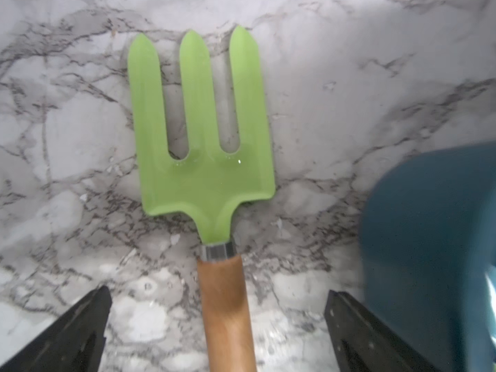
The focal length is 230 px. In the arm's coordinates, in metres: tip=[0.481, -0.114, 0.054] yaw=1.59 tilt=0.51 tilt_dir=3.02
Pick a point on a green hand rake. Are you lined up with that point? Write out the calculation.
Green hand rake: at (197, 180)
Going straight down, the gripper lands at: (215, 287)
Offset right in the picture ≈ -0.008 m
Offset up in the picture ≈ 0.045 m
Picture right, in the arm's axes = (cos(yaw), sin(yaw)) = (cos(1.59), sin(1.59)) = (-0.019, 1.000)
Picture up, in the arm's axes = (-sin(yaw), cos(yaw)) = (-1.000, -0.019)
Move = offset right × picture right + offset up × picture up = -0.008 × (-0.019, 1.000) + 0.045 × (-1.000, -0.019) = (-0.045, -0.009) m
Goal = tip + move = (0.481, -0.114) + (-0.045, -0.009) = (0.436, -0.123) m
Length of the move = √((-0.045)² + (-0.009)²) = 0.046 m
Lined up (within 0.02 m)? 0.046 ≥ 0.02, so no
